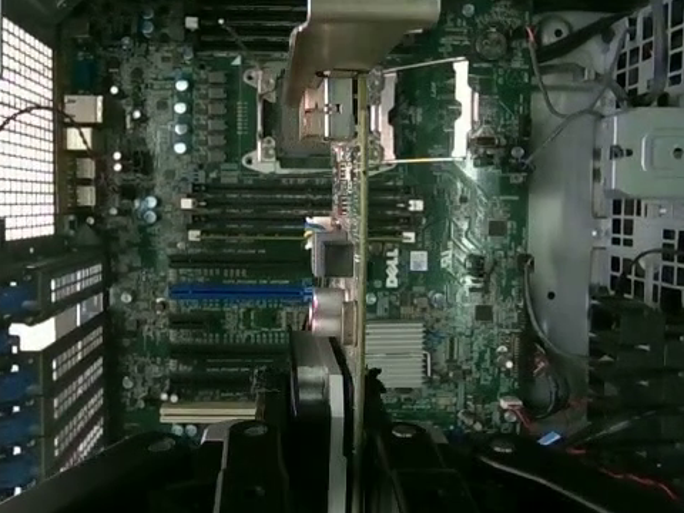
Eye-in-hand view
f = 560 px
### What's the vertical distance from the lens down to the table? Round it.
39 centimeters.

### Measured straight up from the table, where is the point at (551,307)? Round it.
0 centimeters.

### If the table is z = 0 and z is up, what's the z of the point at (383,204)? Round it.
2 centimeters.

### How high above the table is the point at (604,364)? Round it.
7 centimeters.

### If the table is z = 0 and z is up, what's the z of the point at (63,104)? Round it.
4 centimeters.

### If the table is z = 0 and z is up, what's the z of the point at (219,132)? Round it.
2 centimeters.

